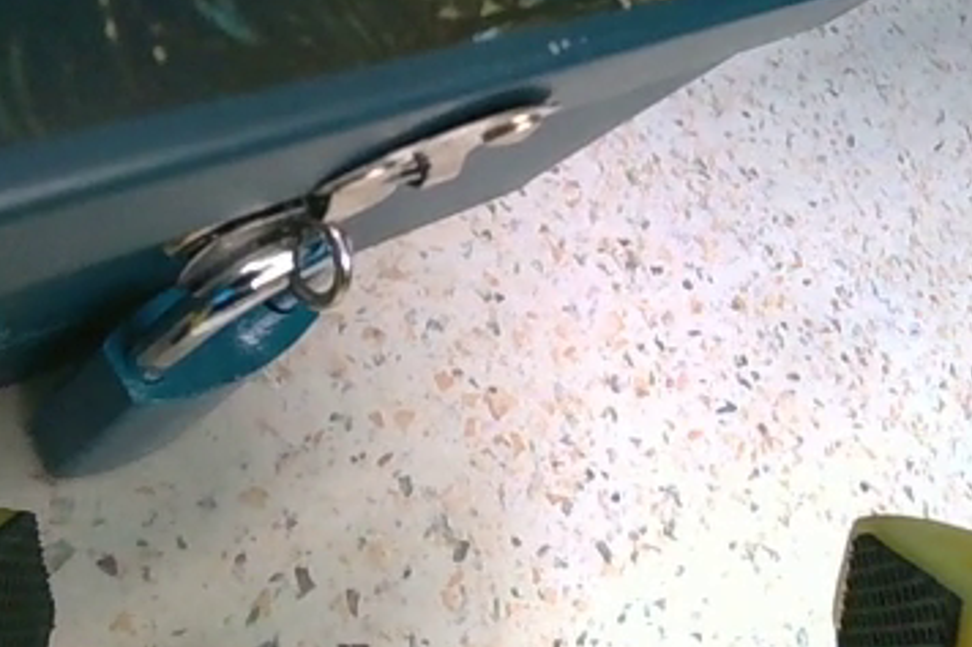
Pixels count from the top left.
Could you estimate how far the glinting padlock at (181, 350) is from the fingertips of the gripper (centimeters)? 2.9 cm
